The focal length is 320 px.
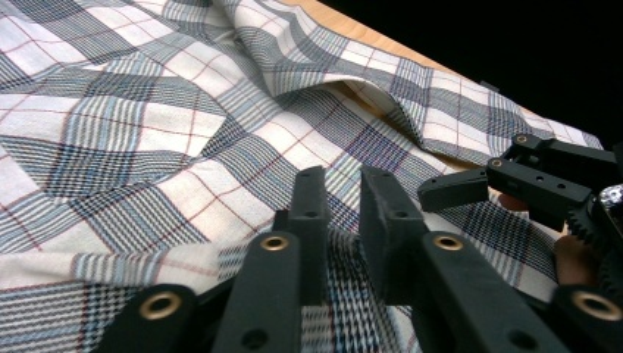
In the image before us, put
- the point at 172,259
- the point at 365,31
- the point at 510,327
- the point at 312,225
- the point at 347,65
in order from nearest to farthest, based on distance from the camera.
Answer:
the point at 510,327, the point at 312,225, the point at 172,259, the point at 347,65, the point at 365,31

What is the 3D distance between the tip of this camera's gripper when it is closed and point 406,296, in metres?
0.042

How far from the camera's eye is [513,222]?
0.209 metres

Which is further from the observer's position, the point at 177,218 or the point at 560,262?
the point at 560,262

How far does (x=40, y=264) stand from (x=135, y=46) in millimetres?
186

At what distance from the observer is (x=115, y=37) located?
0.251 meters

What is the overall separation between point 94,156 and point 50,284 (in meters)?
0.076

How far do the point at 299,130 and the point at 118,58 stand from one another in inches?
5.70

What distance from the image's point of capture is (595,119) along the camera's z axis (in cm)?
38.0

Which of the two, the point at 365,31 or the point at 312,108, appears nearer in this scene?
the point at 312,108

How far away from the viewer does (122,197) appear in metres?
0.162

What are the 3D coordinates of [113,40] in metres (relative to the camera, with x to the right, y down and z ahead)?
(-0.156, -0.107, 0.249)

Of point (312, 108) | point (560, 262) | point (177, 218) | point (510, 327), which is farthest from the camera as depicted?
point (312, 108)

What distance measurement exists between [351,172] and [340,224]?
4.2cm

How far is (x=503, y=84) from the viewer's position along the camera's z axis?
1.402 feet

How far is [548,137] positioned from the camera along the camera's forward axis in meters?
0.278

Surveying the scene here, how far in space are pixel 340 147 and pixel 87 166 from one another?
0.153 meters

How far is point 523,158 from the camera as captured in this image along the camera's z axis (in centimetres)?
18.8

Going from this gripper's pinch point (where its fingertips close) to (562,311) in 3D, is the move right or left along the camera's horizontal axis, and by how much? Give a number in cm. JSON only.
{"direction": "right", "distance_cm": 3.6}

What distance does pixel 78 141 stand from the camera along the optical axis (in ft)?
0.583

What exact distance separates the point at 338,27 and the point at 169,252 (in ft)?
0.990

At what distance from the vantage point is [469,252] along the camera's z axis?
6.9 centimetres

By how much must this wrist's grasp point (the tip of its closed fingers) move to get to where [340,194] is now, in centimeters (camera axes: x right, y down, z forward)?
(0.8, 0.4, 8.5)

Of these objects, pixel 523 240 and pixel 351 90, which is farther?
pixel 351 90

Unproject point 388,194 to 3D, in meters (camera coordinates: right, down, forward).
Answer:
(0.022, 0.005, 0.092)

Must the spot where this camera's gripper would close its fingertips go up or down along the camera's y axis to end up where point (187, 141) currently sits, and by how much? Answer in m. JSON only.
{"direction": "up", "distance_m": 0.029}

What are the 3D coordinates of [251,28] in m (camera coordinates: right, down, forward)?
(-0.044, -0.110, 0.236)
